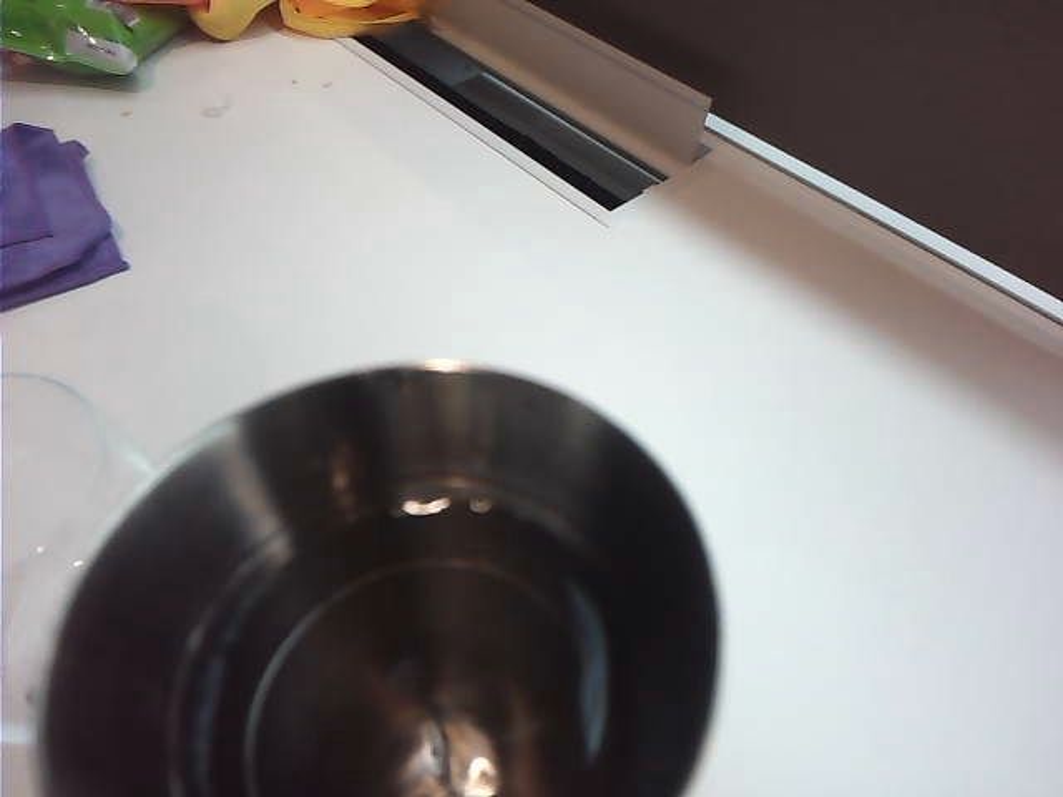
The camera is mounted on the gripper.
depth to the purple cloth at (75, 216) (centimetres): 52
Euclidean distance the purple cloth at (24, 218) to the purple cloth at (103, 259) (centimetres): 7
